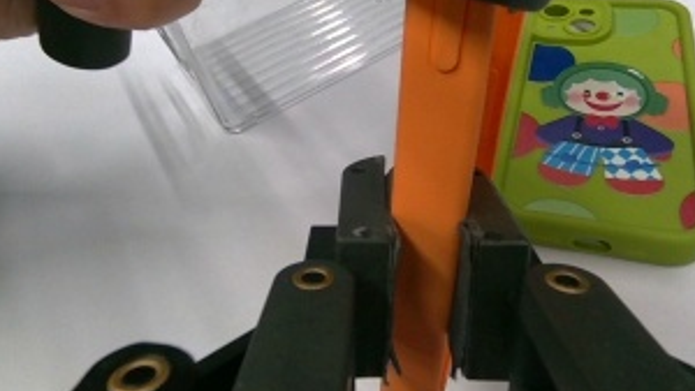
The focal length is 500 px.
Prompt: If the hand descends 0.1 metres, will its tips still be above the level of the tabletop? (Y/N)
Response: N.

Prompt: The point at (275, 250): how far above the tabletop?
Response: 0.000 metres.

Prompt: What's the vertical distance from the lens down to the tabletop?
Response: 0.162 metres.

